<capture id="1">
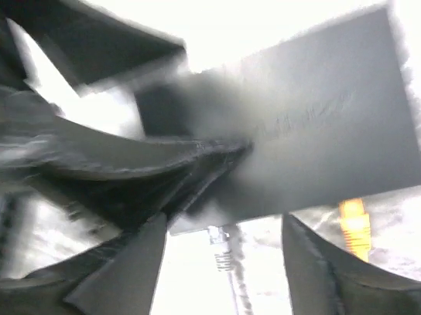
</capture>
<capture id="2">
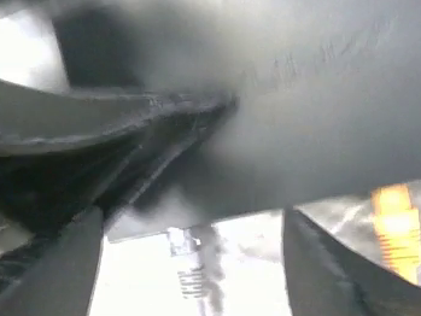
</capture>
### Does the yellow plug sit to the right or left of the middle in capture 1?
Right

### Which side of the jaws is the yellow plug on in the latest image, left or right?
Right

